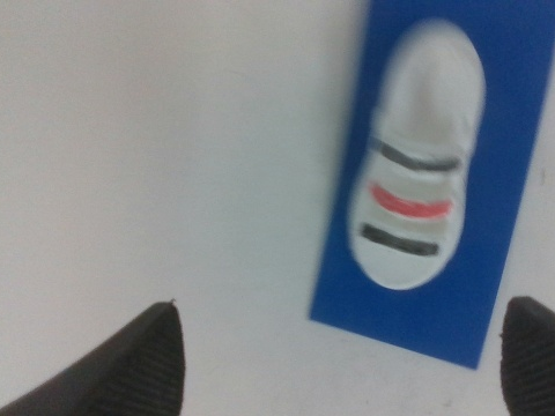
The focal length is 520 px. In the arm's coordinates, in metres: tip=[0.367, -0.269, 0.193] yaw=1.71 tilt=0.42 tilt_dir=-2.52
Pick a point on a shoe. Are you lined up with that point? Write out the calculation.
Shoe: at (408, 197)
Where the gripper would land: (398, 258)
Error right in the picture ≈ 0.007 m
Error up in the picture ≈ 0.031 m
Picture right, in the arm's axes = (cos(yaw), sin(yaw)) = (cos(1.71), sin(1.71)) = (-0.139, 0.990)
Picture up, in the arm's axes = (-sin(yaw), cos(yaw)) = (-0.990, -0.139)
Move = error right * picture right + error up * picture up = 0.007 * (-0.139, 0.990) + 0.031 * (-0.990, -0.139) = (-0.032, 0.003) m
Goal = tip + move = (0.367, -0.269) + (-0.032, 0.003) = (0.335, -0.266) m
Length of the move = sqrt((-0.032)^2 + 0.003^2) = 0.032 m
Lined up (within 0.02 m)? 0.032 >= 0.02, so no
